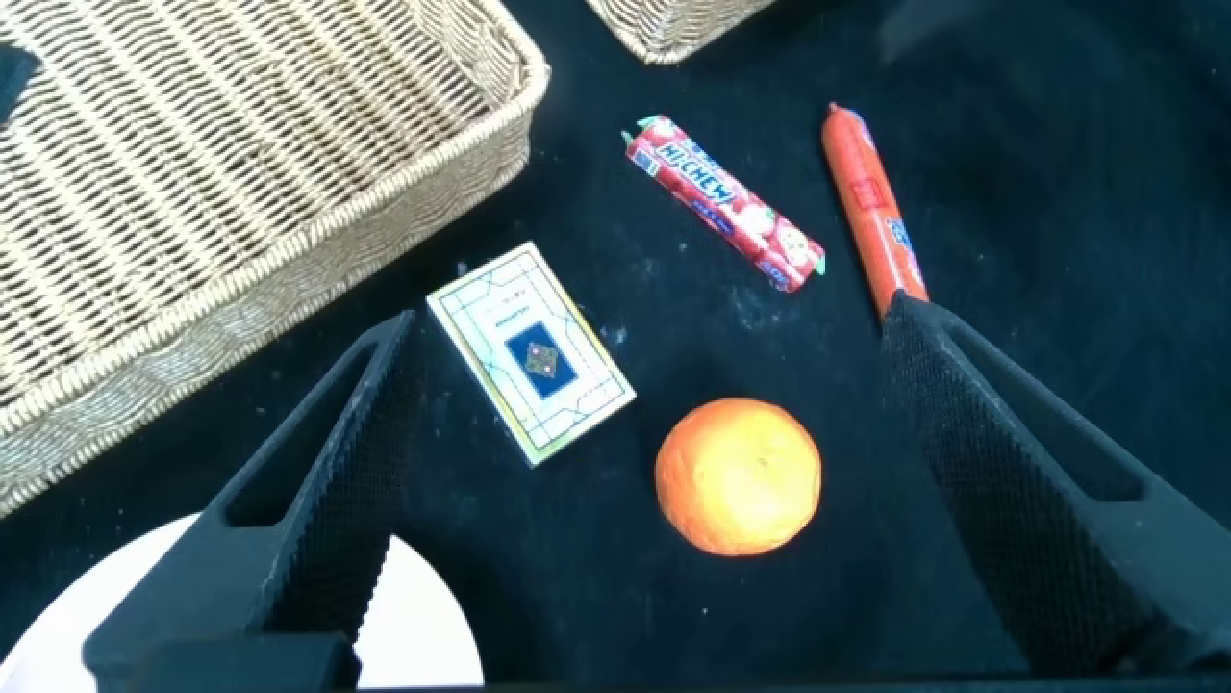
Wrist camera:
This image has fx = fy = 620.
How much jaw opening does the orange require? about 0.070 metres
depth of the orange about 0.252 metres
